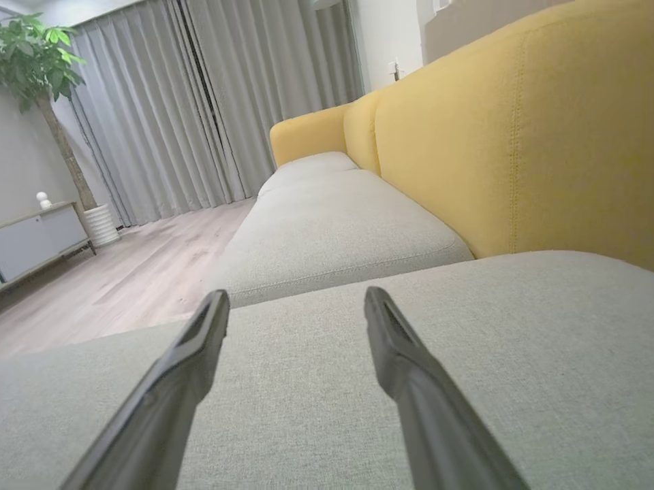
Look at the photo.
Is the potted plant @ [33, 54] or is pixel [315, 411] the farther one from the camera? potted plant @ [33, 54]
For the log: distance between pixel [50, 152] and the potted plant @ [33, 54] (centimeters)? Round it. 84
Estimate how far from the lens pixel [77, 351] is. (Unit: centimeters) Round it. 45
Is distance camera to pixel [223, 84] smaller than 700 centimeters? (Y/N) Y
